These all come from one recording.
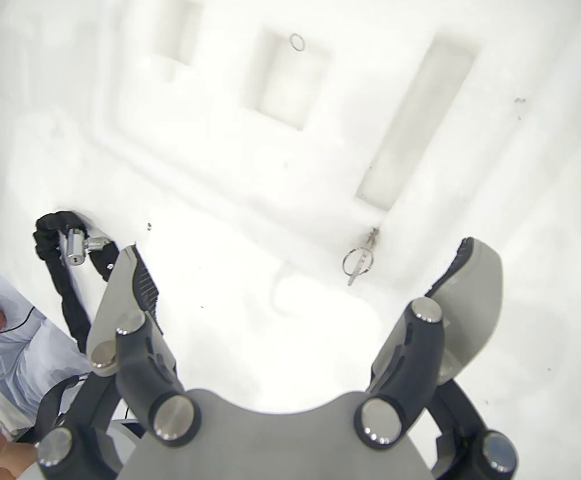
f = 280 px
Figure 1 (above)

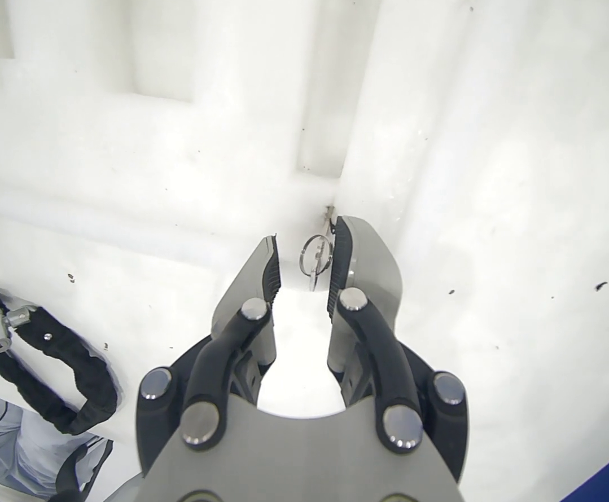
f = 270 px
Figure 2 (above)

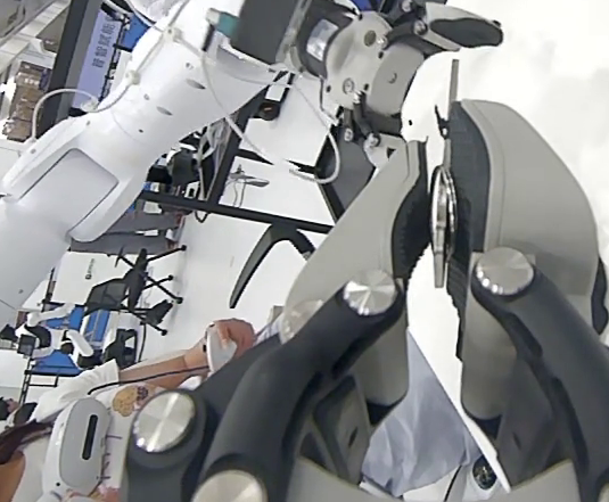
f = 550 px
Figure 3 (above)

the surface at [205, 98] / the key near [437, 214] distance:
46.2 cm
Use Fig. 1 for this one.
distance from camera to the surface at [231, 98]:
18.9 cm
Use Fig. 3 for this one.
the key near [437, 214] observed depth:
11.2 cm
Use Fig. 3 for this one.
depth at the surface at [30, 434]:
114.7 cm
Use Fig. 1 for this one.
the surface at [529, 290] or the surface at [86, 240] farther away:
the surface at [86, 240]
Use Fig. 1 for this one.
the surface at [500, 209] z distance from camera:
16.3 cm
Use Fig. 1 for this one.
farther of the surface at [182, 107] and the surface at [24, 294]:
the surface at [24, 294]
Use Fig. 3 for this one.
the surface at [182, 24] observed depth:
50.6 cm
